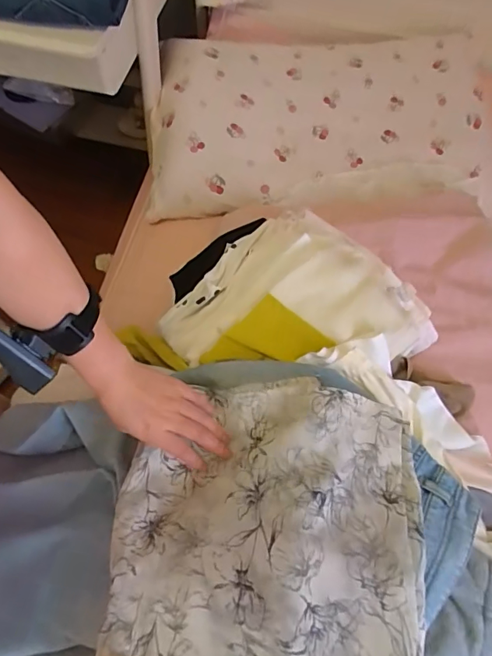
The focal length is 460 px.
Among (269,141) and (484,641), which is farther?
(269,141)

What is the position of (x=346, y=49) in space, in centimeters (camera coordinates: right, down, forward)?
(21.7, -60.5, 97.0)

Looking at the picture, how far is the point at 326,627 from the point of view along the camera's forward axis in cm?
40.2

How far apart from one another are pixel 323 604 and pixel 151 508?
0.595ft

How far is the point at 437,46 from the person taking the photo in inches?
36.08

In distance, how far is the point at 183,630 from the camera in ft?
1.353

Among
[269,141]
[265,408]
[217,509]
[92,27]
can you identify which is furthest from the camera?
[269,141]

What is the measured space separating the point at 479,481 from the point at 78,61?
834mm

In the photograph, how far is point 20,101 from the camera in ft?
4.137

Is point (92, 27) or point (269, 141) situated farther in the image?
point (269, 141)

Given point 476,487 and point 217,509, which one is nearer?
point 217,509

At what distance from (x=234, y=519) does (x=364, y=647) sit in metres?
0.145

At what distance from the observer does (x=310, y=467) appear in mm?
468

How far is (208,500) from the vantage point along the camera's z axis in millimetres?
474

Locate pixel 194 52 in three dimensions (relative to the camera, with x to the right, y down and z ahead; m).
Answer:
(-0.109, -0.585, 0.945)

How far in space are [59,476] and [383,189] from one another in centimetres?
67.6

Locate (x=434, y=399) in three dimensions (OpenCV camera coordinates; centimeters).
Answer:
(23.4, 8.6, 58.8)

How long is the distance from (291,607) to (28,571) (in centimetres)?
28.8

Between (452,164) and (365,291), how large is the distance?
0.439 m

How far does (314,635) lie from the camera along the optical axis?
0.398 meters

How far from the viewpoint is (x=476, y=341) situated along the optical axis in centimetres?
65.0

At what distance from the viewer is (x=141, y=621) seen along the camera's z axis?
422 millimetres

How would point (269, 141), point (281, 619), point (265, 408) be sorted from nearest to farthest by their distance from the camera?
point (281, 619) → point (265, 408) → point (269, 141)
